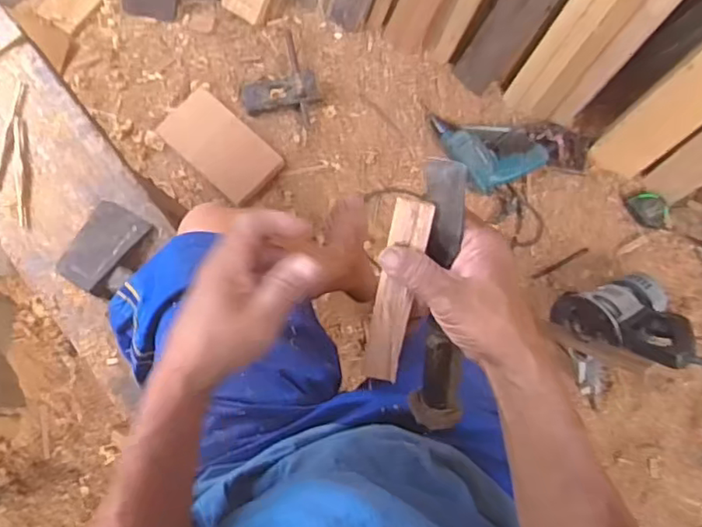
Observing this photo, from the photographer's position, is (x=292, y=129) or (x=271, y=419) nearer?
(x=271, y=419)

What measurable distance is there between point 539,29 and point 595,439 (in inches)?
34.20

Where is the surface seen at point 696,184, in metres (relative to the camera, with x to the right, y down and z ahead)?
(0.758, -0.173, 1.387)

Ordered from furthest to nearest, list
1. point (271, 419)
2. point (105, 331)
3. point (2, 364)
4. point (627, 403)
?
point (627, 403) → point (2, 364) → point (105, 331) → point (271, 419)

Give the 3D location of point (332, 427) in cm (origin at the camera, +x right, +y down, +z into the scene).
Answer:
(-1.9, 15.5, 57.9)

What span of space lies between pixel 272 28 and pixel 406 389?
1107mm

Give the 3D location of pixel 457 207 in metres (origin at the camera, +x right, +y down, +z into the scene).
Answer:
(0.076, -0.040, 0.449)

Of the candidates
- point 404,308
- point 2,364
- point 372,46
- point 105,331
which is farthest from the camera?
point 372,46

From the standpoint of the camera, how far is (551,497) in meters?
0.450

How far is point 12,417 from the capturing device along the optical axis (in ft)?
3.698

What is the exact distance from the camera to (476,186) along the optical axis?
139.8 cm

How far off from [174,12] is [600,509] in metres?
1.372

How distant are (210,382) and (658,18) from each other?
111.6cm

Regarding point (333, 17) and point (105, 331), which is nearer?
point (105, 331)

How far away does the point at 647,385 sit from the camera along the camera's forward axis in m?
1.316

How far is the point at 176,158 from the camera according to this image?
1.381 metres

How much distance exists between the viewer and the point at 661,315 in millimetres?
1262

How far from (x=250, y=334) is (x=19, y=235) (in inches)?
18.92

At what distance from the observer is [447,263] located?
466mm

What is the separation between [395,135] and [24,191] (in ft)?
2.848

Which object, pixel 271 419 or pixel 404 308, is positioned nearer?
pixel 404 308

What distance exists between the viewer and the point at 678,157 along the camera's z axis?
1332 mm

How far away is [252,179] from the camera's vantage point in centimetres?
138.5
